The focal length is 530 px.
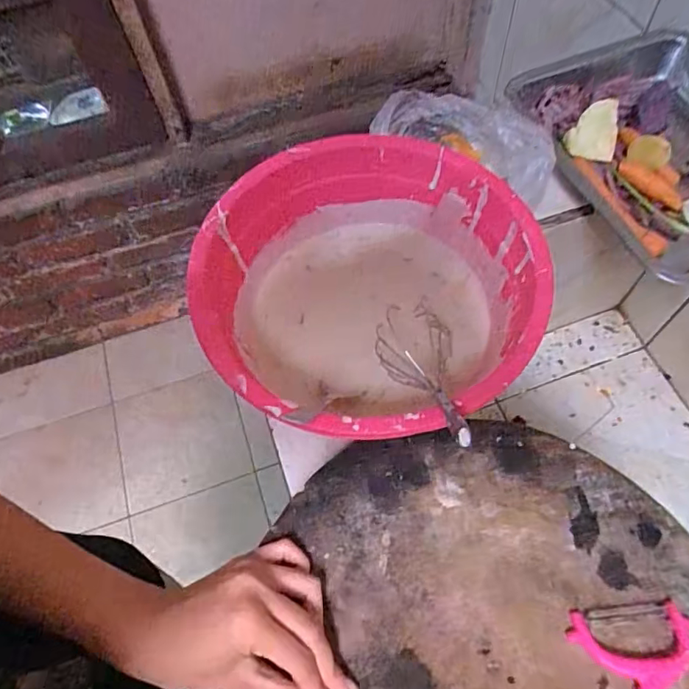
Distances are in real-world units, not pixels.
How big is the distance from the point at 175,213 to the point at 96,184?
159 mm

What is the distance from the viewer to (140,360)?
1356 mm

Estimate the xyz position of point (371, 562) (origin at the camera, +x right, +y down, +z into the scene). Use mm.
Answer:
(18, 143, 347)

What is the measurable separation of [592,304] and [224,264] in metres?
0.581

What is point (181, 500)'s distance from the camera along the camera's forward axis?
3.924 feet

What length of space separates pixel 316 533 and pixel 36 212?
3.105ft

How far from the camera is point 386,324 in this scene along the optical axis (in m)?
0.464

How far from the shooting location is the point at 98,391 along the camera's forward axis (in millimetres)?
1317

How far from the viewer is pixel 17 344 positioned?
1.263 metres

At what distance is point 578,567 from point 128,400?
118.6 cm

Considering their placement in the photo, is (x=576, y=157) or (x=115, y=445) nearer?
(x=576, y=157)

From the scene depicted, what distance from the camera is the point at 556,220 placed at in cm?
55.6

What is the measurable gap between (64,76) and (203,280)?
2.692ft

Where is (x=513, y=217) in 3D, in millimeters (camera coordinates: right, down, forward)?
(138, -103, 430)

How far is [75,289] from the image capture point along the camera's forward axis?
1207 mm

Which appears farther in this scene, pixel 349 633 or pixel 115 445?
pixel 115 445

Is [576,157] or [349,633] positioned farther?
[576,157]

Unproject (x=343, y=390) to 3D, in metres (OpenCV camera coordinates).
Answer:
(-0.001, 0.038, 0.437)

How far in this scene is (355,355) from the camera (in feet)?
1.469

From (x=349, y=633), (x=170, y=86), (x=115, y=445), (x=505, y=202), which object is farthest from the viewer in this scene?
(x=115, y=445)

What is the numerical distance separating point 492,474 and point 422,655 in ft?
0.405

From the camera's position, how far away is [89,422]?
4.237 feet

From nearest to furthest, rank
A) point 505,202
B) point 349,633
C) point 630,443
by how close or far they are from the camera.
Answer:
point 349,633
point 505,202
point 630,443
